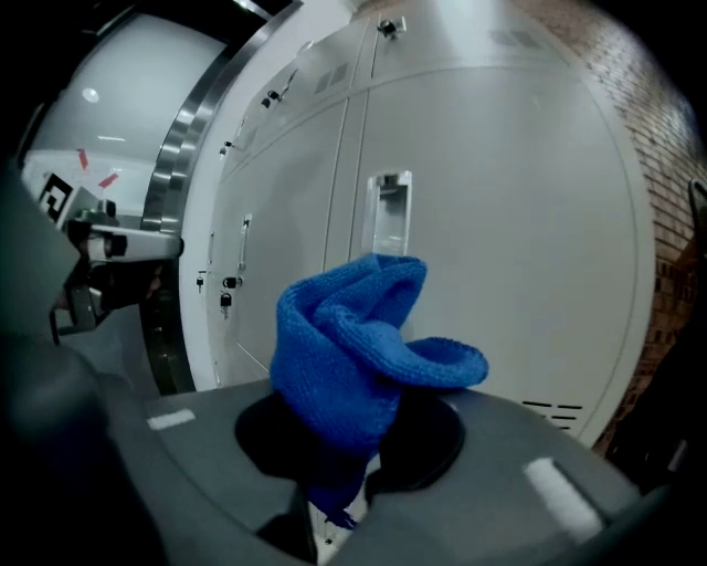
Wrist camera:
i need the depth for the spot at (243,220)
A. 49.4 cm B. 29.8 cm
B. 29.8 cm
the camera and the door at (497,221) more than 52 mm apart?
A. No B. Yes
B. Yes
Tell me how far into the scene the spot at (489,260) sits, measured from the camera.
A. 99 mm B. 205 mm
A. 99 mm
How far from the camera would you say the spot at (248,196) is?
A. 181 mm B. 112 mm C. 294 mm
C. 294 mm
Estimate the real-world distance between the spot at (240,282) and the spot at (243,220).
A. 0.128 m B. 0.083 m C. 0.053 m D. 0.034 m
A. 0.128 m
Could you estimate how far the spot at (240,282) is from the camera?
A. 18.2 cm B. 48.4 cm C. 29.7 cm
C. 29.7 cm
